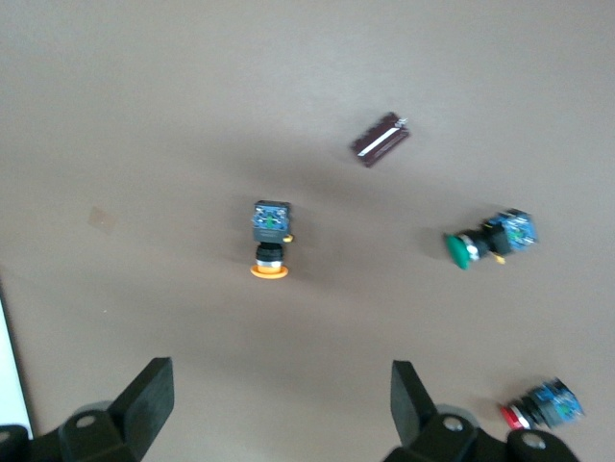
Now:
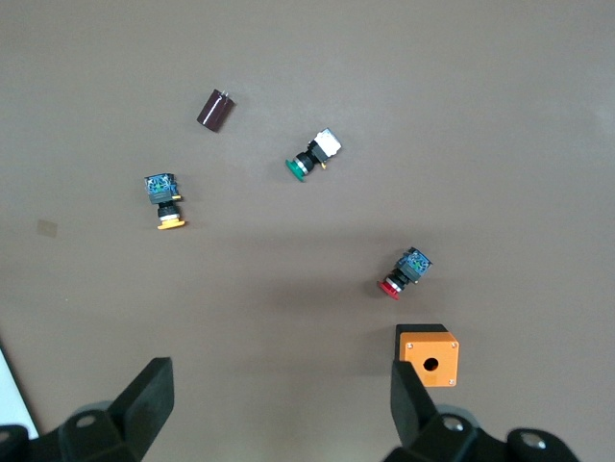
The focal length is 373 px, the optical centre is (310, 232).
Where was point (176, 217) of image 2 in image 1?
[278, 265]
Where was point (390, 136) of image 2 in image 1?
[595, 241]
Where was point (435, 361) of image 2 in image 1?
out of view
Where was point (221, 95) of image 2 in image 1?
[398, 125]
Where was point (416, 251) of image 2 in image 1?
[567, 392]
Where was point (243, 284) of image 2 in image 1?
[331, 358]
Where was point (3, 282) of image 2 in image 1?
[31, 267]
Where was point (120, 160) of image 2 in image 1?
[223, 163]
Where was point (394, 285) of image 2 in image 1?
[522, 419]
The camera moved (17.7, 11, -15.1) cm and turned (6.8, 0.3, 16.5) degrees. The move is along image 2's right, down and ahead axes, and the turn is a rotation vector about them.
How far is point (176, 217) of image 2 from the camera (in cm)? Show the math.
Same point in image 1: (278, 265)
Lens distortion: small
With the camera's turn undone = (278, 265) rotated by (-6.8, -0.3, -16.5) degrees = (293, 318)
Parallax in x = 293 - 176 = 117 px
Pixels from centre = 293 - 310 = -17 px
Depth = (focal length × move right - pixels from centre × move ahead) / parallax = (373 × 17.7 - (-17) × (-15.1)) / 117 = (6602.1 - 256.7) / 117 = 6345.4 / 117 = 54.2 cm
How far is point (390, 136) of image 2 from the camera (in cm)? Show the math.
Same point in image 1: (595, 241)
Lens distortion: small
With the camera's turn undone = (595, 241) rotated by (-6.8, -0.3, -16.5) degrees = (588, 204)
Parallax in x = 588 - 390 = 198 px
Pixels from centre = 588 - 310 = 278 px
Depth = (focal length × move right - pixels from centre × move ahead) / parallax = (373 × 17.7 - 278 × (-15.1)) / 198 = (6602.1 - (-4197.8)) / 198 = 10799.9 / 198 = 54.5 cm
